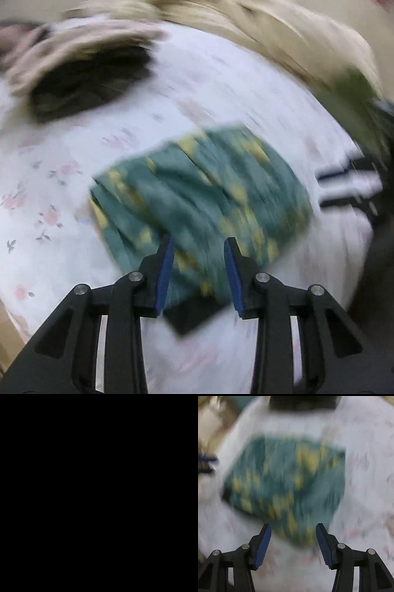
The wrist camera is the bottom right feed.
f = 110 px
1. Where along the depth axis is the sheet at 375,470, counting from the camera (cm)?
17.3 cm.
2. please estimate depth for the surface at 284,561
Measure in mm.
The surface at 284,561 sits about 165 mm away.
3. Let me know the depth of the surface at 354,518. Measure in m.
The camera is 0.161 m from the surface at 354,518.
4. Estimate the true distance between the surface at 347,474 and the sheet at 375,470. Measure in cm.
roughly 7.0 cm
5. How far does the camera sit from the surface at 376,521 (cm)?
The camera is 14.9 cm from the surface at 376,521.
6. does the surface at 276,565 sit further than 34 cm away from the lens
Nope
